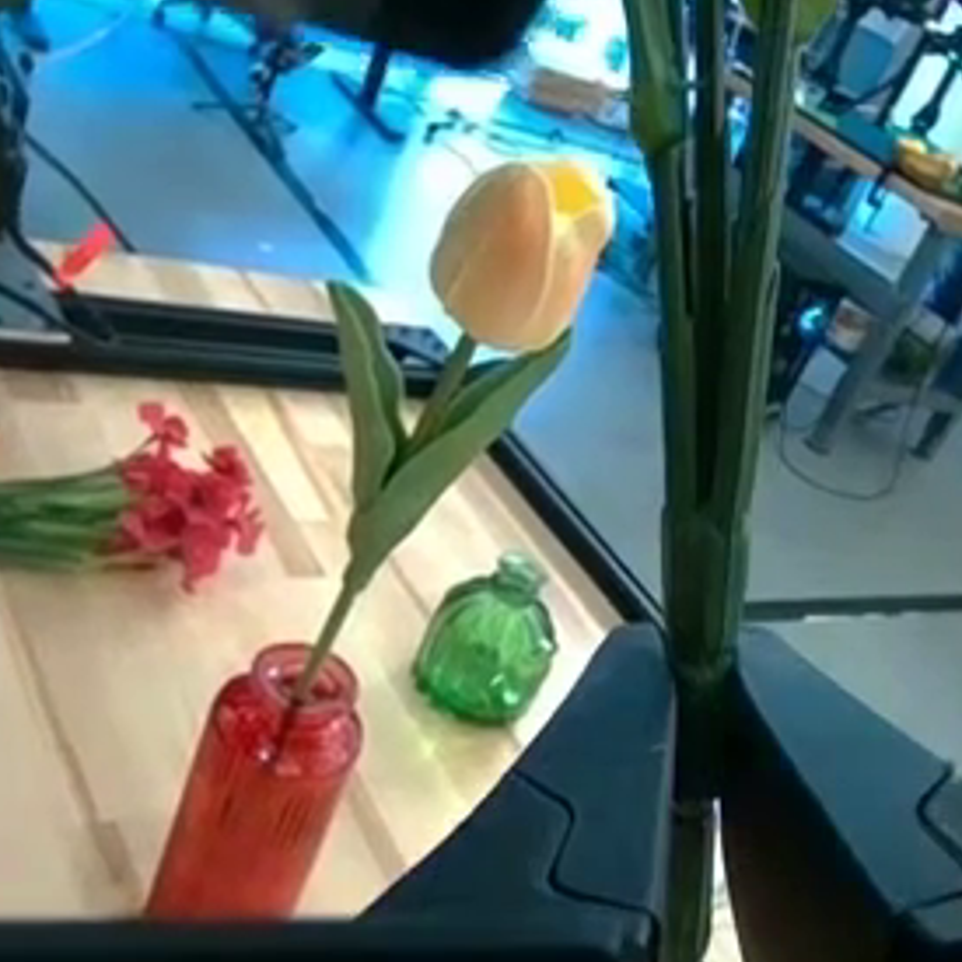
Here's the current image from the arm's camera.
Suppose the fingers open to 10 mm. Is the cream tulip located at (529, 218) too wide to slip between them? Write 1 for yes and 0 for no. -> 1
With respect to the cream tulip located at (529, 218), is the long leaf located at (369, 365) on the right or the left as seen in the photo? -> left
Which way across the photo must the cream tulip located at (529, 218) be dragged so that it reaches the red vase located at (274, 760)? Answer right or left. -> left
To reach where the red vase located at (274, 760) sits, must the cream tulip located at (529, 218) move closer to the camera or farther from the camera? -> farther
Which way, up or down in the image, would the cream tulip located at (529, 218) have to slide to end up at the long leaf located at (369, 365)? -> down
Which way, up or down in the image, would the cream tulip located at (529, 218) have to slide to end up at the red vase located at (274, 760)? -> down
